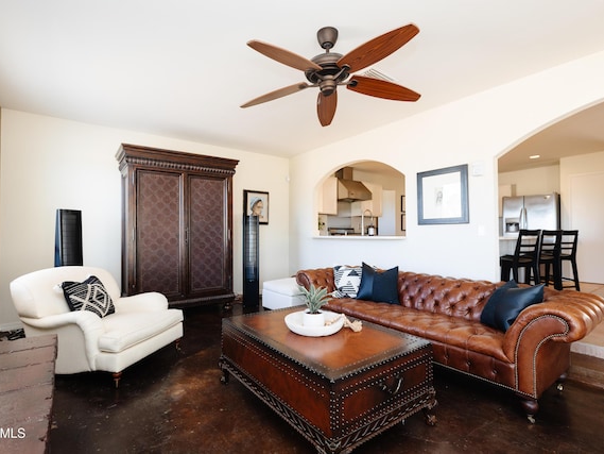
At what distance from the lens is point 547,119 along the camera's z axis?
2.95 metres

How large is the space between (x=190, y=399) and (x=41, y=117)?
3934 millimetres

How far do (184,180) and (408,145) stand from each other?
300 centimetres

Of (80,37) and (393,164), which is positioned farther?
(393,164)

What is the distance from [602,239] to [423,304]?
483cm

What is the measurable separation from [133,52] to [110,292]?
2.26 metres

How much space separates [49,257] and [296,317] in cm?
345

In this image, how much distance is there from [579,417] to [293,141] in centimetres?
437

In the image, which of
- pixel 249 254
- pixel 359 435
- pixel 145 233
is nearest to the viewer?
pixel 359 435

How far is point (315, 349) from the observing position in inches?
76.0

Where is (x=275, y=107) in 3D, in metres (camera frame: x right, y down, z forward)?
(-0.32, -1.39, 3.66)

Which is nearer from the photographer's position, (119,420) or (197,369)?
(119,420)

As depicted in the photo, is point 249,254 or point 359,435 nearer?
point 359,435

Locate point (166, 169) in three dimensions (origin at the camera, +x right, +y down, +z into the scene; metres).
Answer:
(-1.81, -0.76, 4.08)

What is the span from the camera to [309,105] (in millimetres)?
3623

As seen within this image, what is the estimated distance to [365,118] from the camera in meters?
4.07

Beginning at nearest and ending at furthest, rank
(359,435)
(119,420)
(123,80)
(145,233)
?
(359,435), (119,420), (123,80), (145,233)

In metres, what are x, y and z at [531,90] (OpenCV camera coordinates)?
(2.16, -1.28, 3.05)

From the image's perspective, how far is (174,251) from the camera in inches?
164

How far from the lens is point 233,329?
2.39m

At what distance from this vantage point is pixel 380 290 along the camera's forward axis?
3.49 meters

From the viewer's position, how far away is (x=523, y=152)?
5.67m

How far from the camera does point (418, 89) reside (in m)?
3.28
